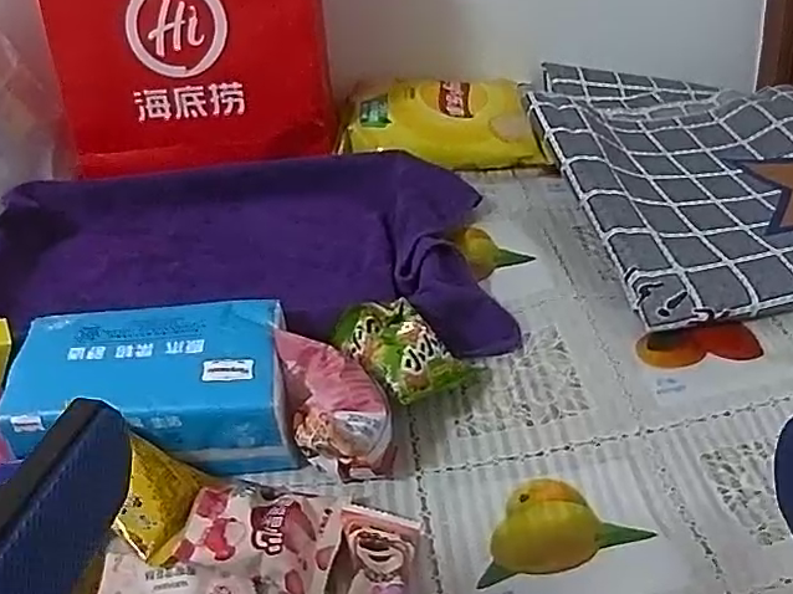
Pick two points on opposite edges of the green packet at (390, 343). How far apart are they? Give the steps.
Actual span ≈ 7.0 cm
Edge pixels: (354, 307), (440, 393)
Span in the image = √((440 - 354)² + (393 - 307)²) = 122 px
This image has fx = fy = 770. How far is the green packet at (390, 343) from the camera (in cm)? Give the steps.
Distance from the camera = focal length × actual span / span in the image = 770 × 7.0 / 122 = 44.2 cm
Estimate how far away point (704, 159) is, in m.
0.629
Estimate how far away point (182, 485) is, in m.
0.335
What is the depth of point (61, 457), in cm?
8.8
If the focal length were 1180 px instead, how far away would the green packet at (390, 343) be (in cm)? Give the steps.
Distance from the camera = focal length × actual span / span in the image = 1180 × 7.0 / 122 = 67.7 cm
